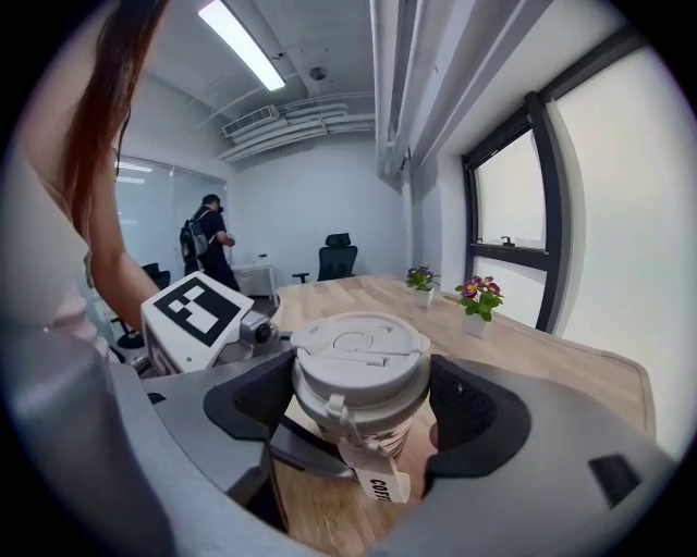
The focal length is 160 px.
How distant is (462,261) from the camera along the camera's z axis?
4.666ft

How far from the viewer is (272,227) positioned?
2728mm

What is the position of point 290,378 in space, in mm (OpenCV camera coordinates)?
(-35, 54, 77)

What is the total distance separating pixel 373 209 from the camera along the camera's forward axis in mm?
2500

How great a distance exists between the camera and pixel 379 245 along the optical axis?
8.566 feet

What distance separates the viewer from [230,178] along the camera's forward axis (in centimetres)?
250.3

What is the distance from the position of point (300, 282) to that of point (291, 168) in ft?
6.774

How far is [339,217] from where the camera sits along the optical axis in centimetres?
258.1

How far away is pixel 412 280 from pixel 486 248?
109.1cm

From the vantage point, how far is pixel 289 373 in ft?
0.251

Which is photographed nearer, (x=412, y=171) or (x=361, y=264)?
(x=412, y=171)

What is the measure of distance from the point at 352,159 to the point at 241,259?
2.805 metres

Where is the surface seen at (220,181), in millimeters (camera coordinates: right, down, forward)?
(-2502, -1778, 2284)

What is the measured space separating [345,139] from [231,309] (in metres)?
3.190

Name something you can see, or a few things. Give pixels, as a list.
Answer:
- person (212,245)
- white strap (376,480)

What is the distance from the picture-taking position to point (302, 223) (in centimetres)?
266.2

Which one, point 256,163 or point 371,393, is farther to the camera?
point 256,163

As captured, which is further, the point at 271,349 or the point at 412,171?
the point at 412,171
